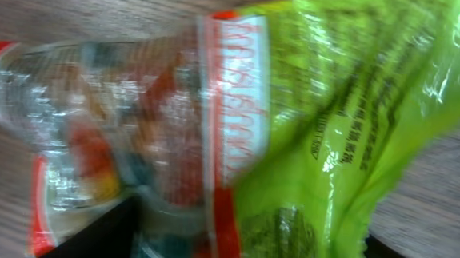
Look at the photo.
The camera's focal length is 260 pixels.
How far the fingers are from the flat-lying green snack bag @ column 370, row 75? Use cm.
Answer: Something like 6.6 cm.
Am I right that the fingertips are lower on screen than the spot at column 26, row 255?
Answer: No.
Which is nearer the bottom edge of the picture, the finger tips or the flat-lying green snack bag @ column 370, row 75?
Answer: The finger tips are nearer the bottom of the picture than the flat-lying green snack bag @ column 370, row 75.
